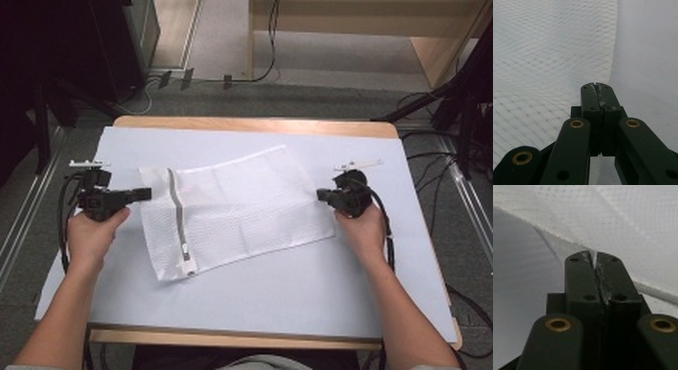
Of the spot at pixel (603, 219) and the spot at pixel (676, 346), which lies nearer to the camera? The spot at pixel (676, 346).
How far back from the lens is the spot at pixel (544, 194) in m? Approximately 0.240 m.
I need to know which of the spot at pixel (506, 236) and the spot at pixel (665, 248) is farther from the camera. The spot at pixel (665, 248).
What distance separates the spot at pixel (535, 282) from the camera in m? Approximately 0.198 m.
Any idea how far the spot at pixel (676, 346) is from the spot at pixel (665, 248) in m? Approximately 0.229 m.
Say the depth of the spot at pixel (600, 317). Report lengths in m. Approximately 0.086 m.
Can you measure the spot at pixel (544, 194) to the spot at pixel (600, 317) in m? Approximately 0.177 m.
